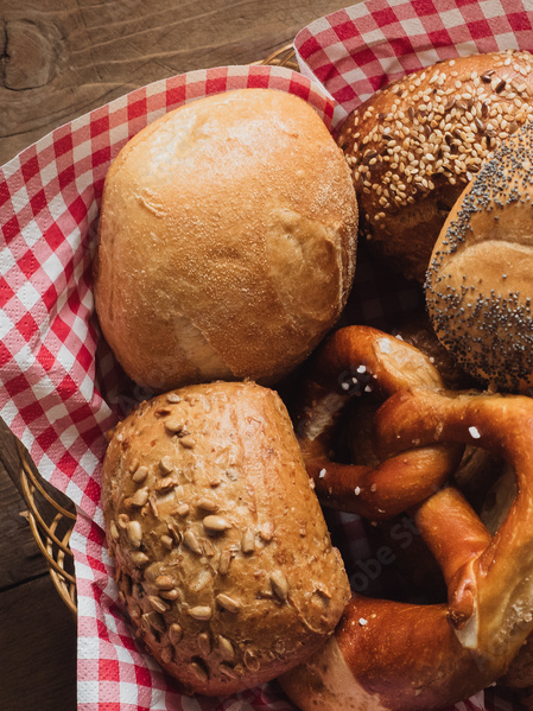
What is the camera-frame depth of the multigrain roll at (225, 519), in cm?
46.8
